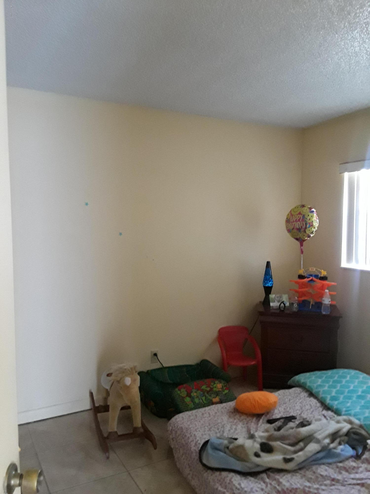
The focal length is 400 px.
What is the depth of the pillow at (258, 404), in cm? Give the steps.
Edge pixels: (234, 402), (277, 402)
True size ~ 29.3 cm
Apparent size = 277 - 234 = 43 px
Distance = focal length * true size / apparent size = 400 * 29.3 / 43 = 272.6 cm
